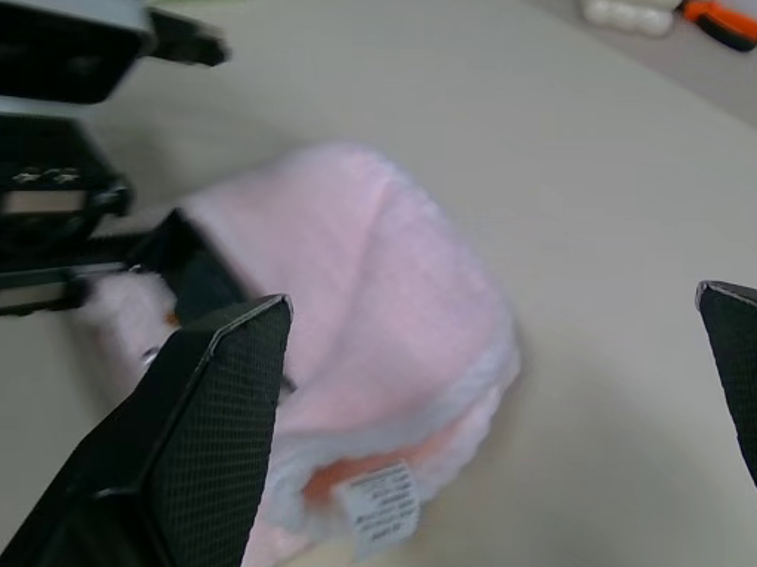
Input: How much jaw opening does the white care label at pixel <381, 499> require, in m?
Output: About 0.021 m
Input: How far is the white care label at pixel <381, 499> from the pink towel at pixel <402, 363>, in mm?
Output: About 49 mm
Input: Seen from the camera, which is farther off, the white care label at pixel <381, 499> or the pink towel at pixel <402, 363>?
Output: The pink towel
